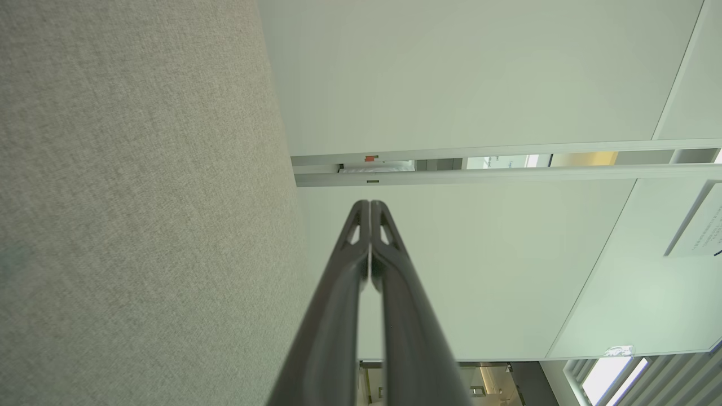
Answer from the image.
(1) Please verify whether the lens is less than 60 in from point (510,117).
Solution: Yes
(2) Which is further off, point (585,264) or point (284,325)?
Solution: point (585,264)
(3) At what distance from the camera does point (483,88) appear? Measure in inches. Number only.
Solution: 26.0
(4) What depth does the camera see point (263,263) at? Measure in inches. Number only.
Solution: 12.3
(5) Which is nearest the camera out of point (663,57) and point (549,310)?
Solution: point (663,57)
